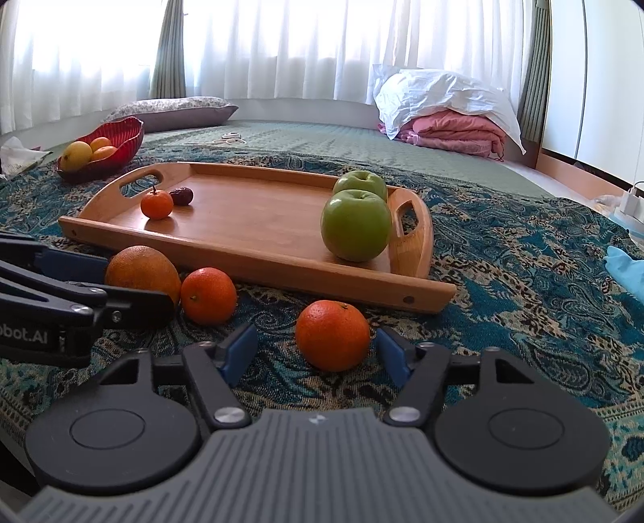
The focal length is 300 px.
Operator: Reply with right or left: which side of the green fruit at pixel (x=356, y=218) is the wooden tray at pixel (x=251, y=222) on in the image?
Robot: left
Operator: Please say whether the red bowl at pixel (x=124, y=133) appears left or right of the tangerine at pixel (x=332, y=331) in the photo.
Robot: left
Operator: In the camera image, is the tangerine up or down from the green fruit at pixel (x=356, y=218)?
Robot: down
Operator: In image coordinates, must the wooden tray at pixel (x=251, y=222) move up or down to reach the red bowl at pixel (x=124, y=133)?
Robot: up
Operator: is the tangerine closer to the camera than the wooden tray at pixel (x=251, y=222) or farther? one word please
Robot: closer
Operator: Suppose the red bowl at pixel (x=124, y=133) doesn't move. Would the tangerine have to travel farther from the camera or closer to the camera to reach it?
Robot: farther
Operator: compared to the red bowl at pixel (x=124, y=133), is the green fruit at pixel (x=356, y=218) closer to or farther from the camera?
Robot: closer
